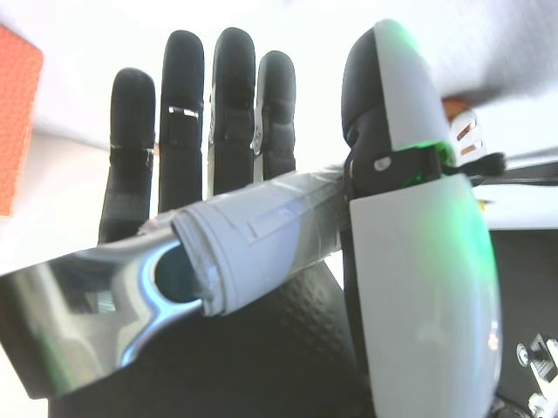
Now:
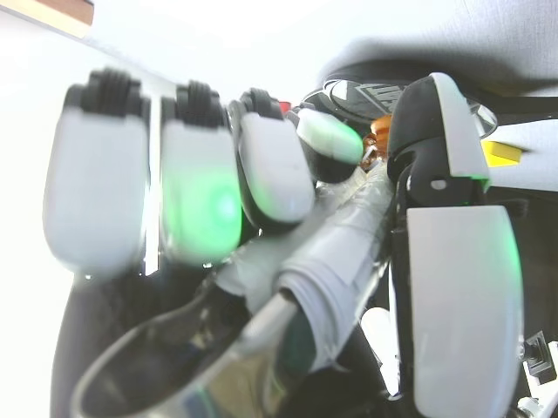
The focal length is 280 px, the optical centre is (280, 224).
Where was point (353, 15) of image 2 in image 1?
[330, 150]
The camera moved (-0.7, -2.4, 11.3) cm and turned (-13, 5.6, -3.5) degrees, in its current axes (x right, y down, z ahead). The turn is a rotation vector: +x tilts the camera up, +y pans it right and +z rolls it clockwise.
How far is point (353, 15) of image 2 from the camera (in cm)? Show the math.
Match in image 1: (330, 150)
Lens distortion: too large to triangulate
Estimated depth ≈ 13.1 cm
